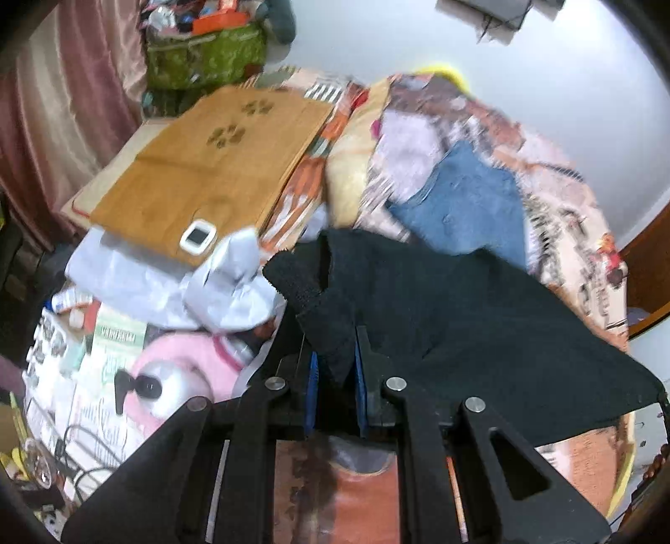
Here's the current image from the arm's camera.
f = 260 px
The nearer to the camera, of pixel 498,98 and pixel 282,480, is pixel 282,480.
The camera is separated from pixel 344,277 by 205 mm.
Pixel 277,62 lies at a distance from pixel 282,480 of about 1728 mm.
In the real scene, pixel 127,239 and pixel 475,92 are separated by 1578 mm, point to point.
